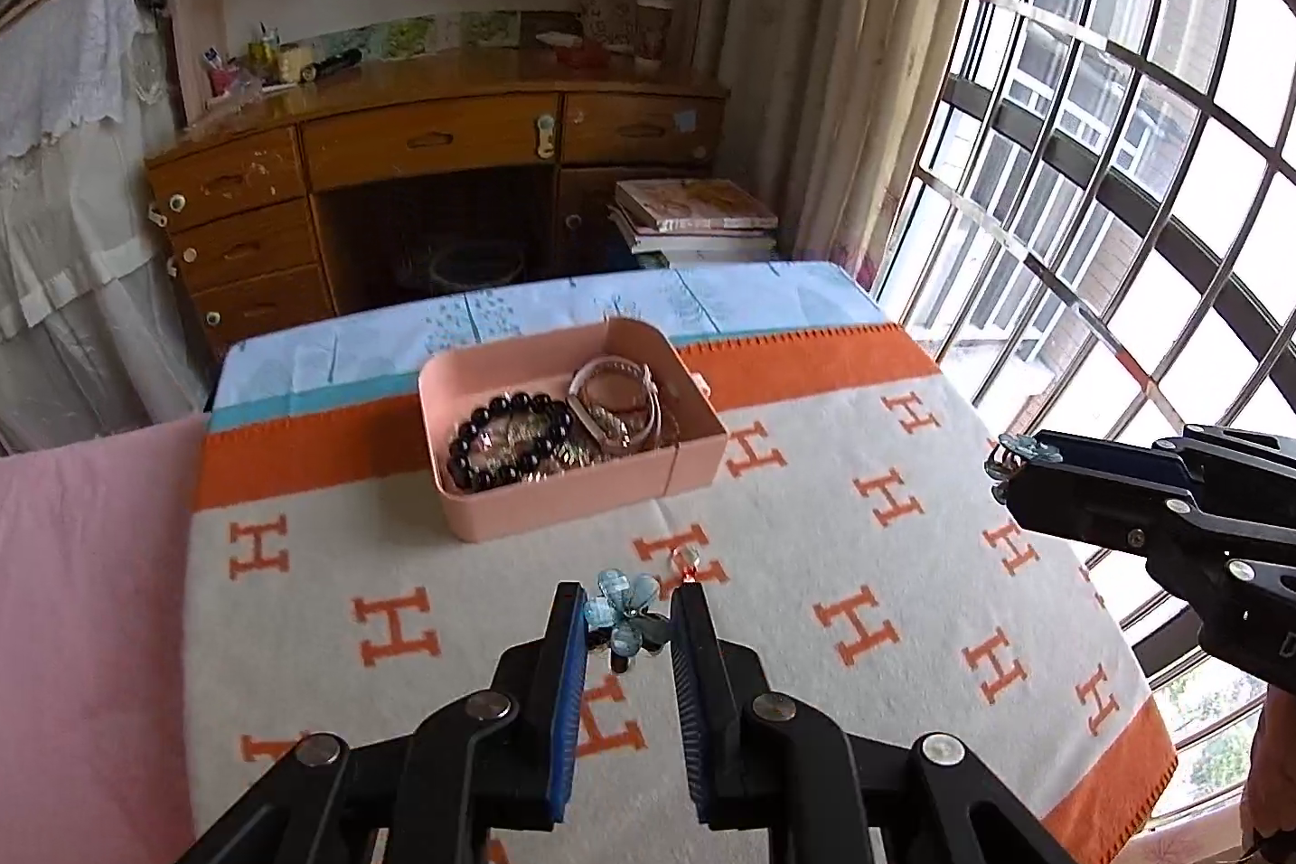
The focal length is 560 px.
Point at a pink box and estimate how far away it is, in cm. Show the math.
Position in the image: (464, 377)
Opposite edges: (430, 453), (703, 392)
Apparent span = √((703 − 430)² + (453 − 392)²) = 280 px
Physical span ≈ 18.8 cm
Depth = focal length × physical span ÷ apparent span = 560 × 18.8 ÷ 280 = 37.6 cm
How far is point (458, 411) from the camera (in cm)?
39.1
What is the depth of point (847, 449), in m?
0.408
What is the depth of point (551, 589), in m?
0.315
